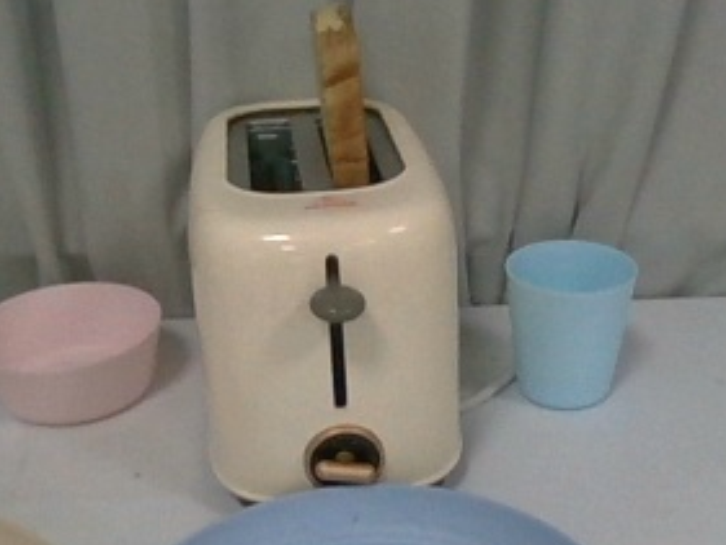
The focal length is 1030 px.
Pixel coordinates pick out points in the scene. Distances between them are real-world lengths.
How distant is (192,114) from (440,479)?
28.0cm

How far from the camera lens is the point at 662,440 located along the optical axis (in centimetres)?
59.1

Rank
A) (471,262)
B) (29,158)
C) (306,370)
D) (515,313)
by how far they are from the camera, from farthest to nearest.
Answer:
(471,262) > (29,158) > (515,313) > (306,370)

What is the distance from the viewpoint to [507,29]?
2.129 ft

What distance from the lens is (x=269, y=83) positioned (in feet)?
2.134

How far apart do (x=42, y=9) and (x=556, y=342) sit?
37.0 cm

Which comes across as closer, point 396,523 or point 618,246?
point 396,523

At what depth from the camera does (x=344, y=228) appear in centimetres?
47.3

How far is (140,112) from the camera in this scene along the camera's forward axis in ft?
2.171

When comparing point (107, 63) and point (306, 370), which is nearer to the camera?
point (306, 370)

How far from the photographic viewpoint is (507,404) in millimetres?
632

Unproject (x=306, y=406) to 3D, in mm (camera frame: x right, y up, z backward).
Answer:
(-28, -66, -497)

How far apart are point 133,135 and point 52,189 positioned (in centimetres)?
7.2

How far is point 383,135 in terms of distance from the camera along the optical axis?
0.563 meters

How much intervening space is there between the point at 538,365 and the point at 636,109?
17.7cm

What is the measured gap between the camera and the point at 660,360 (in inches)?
26.75

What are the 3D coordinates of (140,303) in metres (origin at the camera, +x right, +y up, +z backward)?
(-0.148, -0.022, -0.691)

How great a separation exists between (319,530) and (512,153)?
0.308 m

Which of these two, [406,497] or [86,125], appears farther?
[86,125]

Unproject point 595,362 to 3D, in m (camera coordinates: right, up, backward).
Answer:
(0.139, -0.055, -0.612)

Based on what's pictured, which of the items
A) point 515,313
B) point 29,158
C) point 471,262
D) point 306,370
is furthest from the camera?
point 471,262

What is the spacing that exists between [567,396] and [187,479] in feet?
0.761

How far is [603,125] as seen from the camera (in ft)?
2.213
